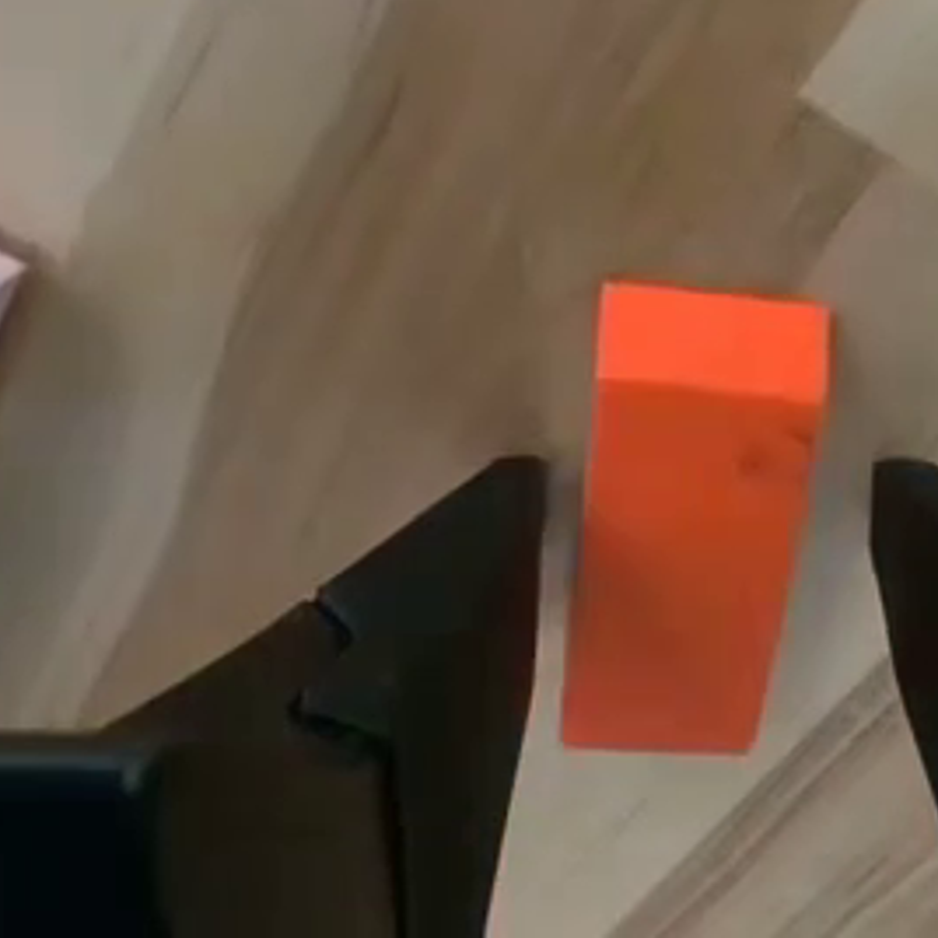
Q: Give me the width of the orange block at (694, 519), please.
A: 0.020 m
